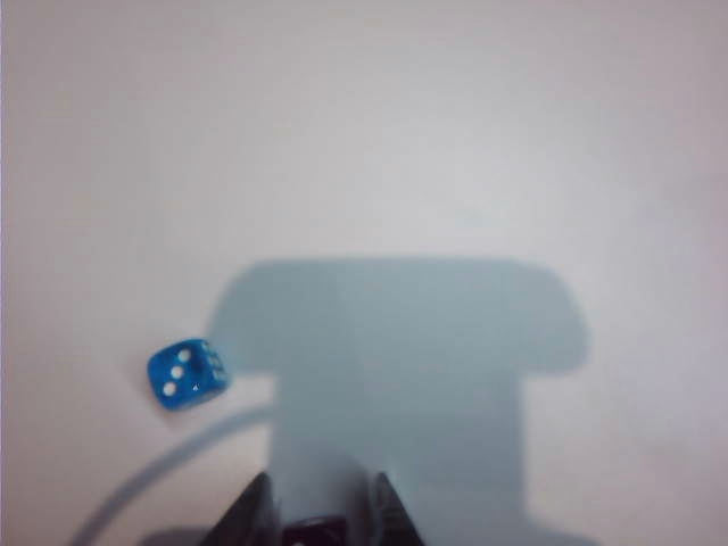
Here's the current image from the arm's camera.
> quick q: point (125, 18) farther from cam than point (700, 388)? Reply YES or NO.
YES.
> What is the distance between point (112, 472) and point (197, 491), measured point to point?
1.9 centimeters.
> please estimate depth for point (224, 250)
12.4 centimeters.
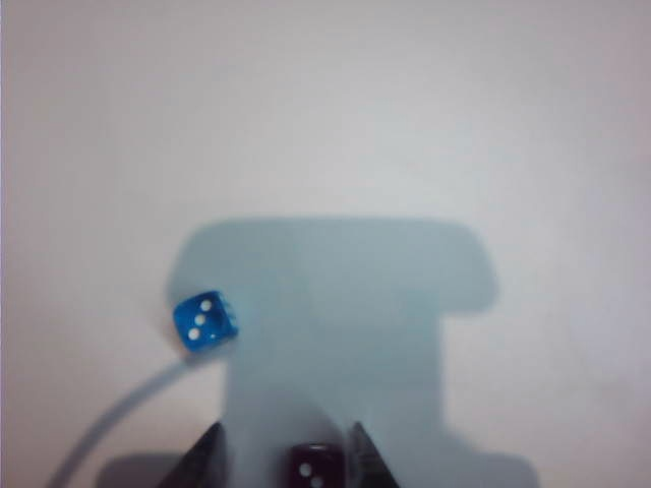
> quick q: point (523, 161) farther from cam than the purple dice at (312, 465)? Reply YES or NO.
YES.
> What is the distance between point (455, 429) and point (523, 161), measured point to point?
7.4 centimeters.
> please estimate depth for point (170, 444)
11.2 centimeters.
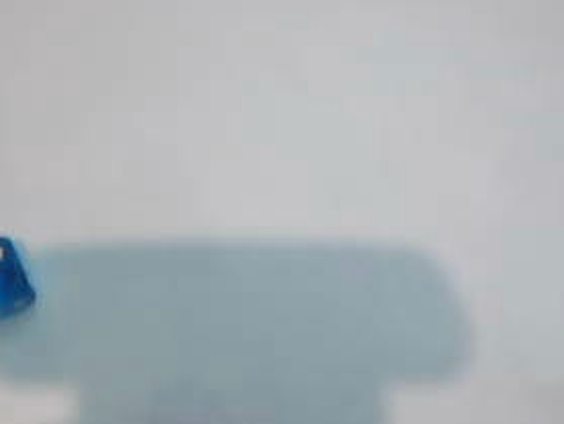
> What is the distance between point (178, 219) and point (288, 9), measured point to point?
4.8 centimeters.
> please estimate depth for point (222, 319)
16.9 centimeters.
